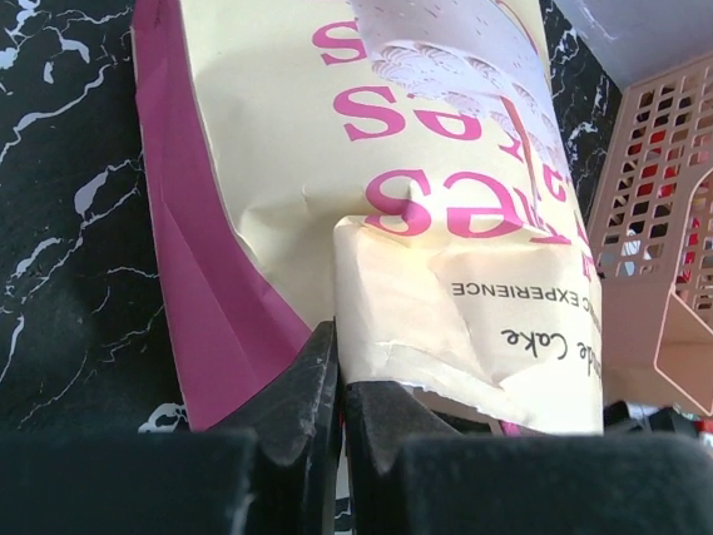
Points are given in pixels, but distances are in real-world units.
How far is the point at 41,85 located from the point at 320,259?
8.50 inches

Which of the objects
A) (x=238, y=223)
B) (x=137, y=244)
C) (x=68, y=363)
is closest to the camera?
(x=238, y=223)

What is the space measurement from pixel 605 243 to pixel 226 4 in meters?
0.405

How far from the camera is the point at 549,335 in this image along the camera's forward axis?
5.12 inches

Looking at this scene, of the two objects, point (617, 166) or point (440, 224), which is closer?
point (440, 224)

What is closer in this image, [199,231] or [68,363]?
[199,231]

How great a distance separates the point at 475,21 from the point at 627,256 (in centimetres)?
33.0

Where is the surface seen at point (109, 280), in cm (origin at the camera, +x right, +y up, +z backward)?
(-12.7, -0.6, -27.5)

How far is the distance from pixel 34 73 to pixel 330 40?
0.188m

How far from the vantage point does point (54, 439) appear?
3.4 cm

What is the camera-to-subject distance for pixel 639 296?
417 millimetres

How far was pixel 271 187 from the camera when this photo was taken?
14.4 cm

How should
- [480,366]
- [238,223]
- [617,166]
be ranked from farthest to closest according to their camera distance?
1. [617,166]
2. [238,223]
3. [480,366]

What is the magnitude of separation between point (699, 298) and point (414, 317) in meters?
0.449

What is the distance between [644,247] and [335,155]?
0.382 m

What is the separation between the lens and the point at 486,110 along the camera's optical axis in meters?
0.158

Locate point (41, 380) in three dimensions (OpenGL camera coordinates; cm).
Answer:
(-14.9, -5.4, -25.4)

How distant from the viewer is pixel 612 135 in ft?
1.775

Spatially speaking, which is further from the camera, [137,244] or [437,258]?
[137,244]

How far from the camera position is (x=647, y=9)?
0.514 metres

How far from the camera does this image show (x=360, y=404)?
0.298 ft

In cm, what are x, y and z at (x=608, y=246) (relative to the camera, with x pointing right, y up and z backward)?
(21.9, 1.9, -47.1)

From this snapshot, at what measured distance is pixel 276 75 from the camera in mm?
160
